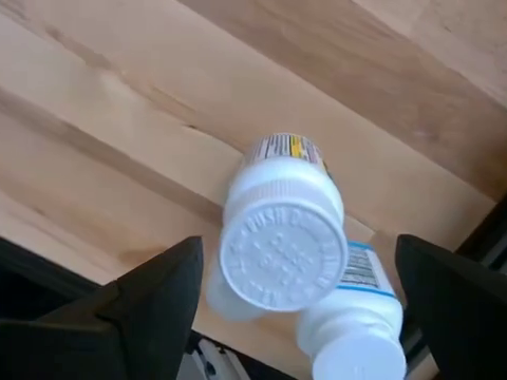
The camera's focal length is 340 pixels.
Left of the end effector or right of it, where's the white bottle at (348,330)?
right

Seen from my wrist camera, is the white bottle at (348,330) above or below my line, and how far, in cm?
4.4 down

How far ahead, along the approach direction, is the white bottle at (348,330) from the gripper fingers, in cm? Digits only.
1.3

